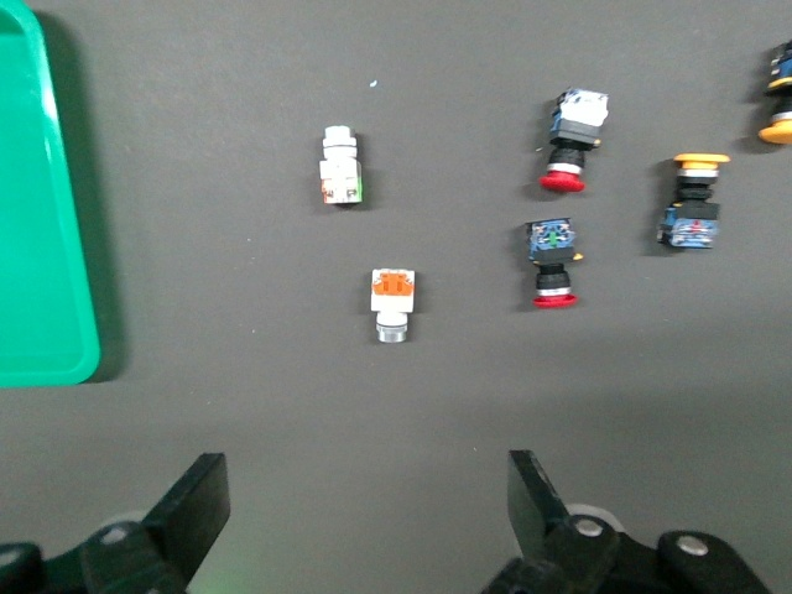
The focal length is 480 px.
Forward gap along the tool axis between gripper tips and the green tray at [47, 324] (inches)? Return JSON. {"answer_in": 11.6}
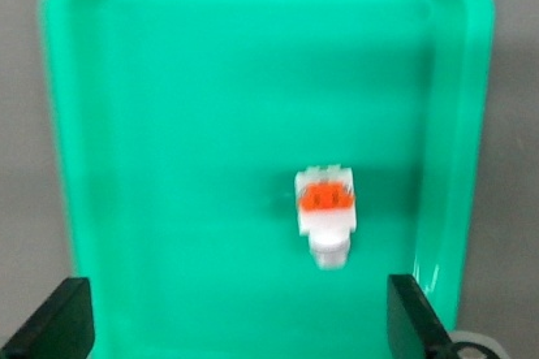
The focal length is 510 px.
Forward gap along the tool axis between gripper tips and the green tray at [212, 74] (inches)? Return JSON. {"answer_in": 6.8}
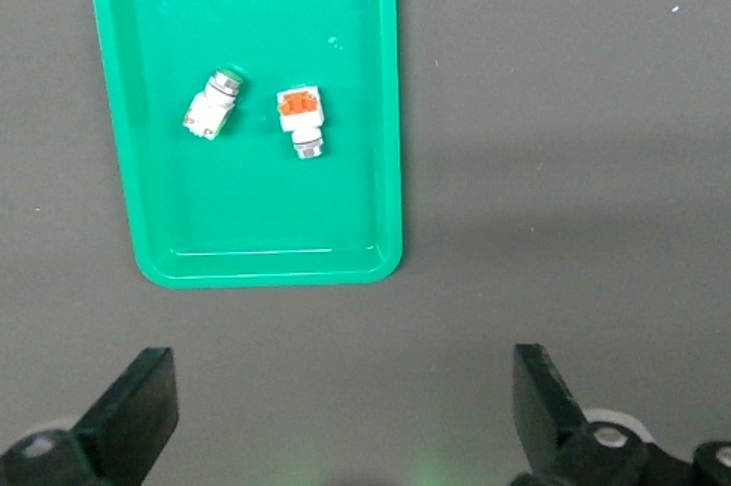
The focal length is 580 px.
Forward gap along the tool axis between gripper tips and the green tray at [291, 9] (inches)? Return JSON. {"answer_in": 15.1}
